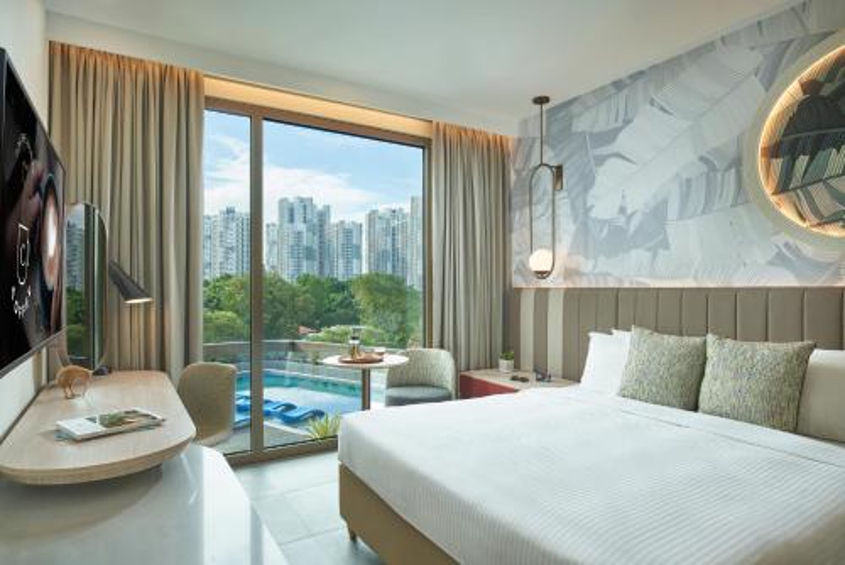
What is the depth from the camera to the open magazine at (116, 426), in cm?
178.8
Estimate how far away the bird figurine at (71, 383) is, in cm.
234.8
